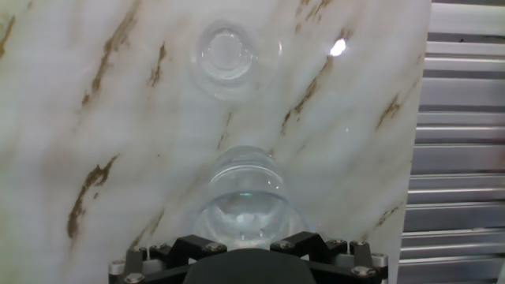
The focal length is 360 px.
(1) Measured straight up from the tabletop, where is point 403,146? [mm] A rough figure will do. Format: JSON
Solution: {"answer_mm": 0}
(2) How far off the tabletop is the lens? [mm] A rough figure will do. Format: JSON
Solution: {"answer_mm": 369}
